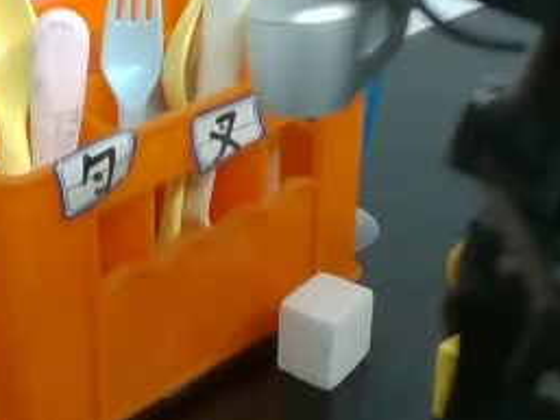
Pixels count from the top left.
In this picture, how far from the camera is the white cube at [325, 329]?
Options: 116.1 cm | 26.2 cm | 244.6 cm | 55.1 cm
55.1 cm
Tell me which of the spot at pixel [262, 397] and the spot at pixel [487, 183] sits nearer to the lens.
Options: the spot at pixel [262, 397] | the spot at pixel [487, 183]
the spot at pixel [487, 183]
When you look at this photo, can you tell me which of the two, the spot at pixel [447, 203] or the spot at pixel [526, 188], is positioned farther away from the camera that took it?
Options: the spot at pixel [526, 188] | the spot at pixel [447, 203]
the spot at pixel [447, 203]
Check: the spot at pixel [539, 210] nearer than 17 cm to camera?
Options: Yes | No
No
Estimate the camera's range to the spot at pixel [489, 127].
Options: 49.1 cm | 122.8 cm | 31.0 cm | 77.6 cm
31.0 cm
